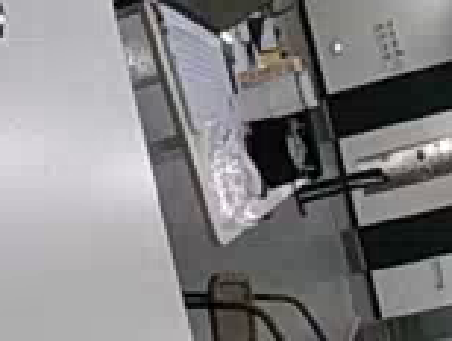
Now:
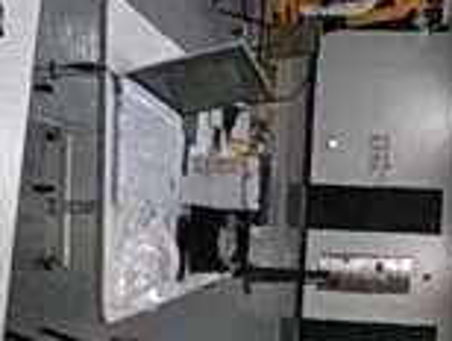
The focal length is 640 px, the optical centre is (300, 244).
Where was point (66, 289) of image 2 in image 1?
hidden
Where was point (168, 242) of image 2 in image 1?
[245, 160]
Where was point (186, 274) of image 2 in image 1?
[267, 190]
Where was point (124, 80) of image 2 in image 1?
[162, 7]
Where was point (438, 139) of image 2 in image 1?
[442, 8]
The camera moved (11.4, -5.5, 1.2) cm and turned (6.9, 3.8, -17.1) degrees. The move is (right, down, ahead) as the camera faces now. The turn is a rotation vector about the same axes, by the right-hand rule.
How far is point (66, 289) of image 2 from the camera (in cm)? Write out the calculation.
In image 1: hidden, so can't triangulate
Depth by eye ≈ 244.6 cm
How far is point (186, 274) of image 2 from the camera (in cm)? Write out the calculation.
In image 1: (267, 190)
Lens distortion: small
With the camera's turn undone = (267, 190) rotated by (-6.9, -3.8, 17.1) degrees = (231, 252)
Parallax in x = 231 - 186 = 45 px
Pixels from centre = 231 - 300 = -69 px
Depth = (focal length × move right - pixels from centre × move ahead) / parallax = (640 × 11.4 - (-69) × 1.2) / 45 = (7296 - (-82.8)) / 45 = 7378.8 / 45 = 164.0 cm
